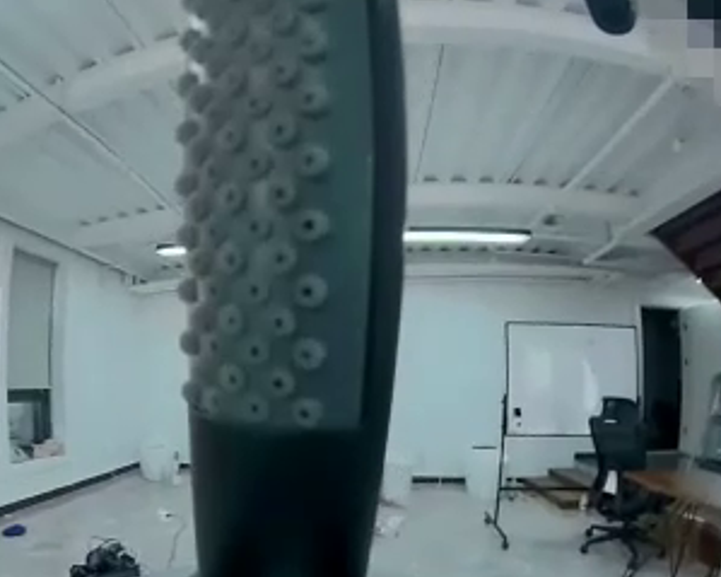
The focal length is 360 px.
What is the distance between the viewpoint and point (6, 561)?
3.792 ft

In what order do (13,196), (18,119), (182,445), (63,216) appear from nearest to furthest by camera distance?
1. (18,119)
2. (13,196)
3. (63,216)
4. (182,445)

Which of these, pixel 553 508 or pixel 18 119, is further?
pixel 553 508

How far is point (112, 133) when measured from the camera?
2.101m

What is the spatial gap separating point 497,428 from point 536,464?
26.00 inches

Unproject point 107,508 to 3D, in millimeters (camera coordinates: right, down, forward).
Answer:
(-2283, 1938, 2355)

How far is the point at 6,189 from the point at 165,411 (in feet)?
10.550

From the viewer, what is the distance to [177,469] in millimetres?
3482

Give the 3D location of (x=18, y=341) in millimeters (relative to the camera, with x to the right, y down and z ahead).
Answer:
(-3233, 305, 2510)

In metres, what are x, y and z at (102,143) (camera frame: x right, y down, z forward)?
(-1.488, -0.989, 1.899)

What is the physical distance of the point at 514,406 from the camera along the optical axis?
2756 millimetres

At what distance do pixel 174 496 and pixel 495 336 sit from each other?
13.372 ft

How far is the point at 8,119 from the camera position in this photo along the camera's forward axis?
1552 millimetres

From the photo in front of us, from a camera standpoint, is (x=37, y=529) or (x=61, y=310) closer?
(x=37, y=529)

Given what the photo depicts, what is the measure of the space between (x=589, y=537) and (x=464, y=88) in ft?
10.541

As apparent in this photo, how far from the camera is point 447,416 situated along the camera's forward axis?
4161 mm

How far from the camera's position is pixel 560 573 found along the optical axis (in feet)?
6.094

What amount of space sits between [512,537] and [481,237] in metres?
2.494

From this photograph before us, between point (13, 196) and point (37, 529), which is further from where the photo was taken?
point (13, 196)

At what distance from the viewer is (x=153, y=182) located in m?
2.741

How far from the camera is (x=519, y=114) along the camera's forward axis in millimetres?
2348

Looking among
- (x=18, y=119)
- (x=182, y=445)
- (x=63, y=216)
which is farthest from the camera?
(x=182, y=445)

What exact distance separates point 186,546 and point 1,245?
315.9 cm
